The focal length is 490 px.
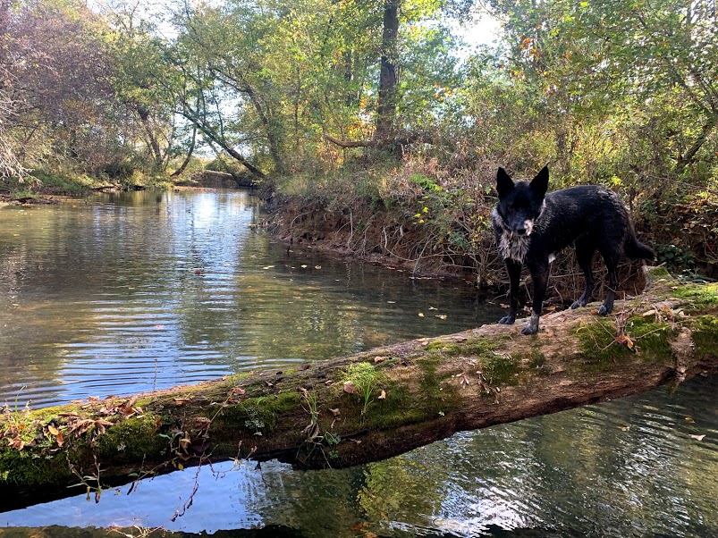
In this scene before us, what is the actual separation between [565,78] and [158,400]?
10875mm

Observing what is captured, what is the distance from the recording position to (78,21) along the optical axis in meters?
36.2

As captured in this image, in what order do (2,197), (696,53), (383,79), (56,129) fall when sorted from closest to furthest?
1. (696,53)
2. (383,79)
3. (2,197)
4. (56,129)

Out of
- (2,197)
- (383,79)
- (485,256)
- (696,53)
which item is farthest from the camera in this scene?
(2,197)

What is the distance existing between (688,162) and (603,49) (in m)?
2.64

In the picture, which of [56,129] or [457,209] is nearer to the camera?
[457,209]

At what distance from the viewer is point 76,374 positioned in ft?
20.2

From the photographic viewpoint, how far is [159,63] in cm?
3353

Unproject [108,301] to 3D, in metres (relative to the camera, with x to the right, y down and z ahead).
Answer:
(-4.92, 0.64, 9.54)

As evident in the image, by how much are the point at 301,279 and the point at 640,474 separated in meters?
9.31

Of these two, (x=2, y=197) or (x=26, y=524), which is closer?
(x=26, y=524)

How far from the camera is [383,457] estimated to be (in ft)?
12.2

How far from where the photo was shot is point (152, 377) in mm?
6234

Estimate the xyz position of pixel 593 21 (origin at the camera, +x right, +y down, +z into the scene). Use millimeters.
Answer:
(4319, -4575, 8945)

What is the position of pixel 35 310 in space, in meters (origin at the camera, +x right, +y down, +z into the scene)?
(-5.76, 0.74, 8.64)

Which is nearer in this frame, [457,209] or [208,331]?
[208,331]

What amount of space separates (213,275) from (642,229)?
32.5 feet

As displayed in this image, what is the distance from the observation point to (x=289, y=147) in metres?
28.2

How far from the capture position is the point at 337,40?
67.3ft

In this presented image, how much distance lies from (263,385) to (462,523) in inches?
77.2

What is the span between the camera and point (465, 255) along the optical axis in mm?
13383

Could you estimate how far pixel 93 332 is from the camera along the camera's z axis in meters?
7.77

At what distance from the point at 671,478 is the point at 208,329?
670 cm
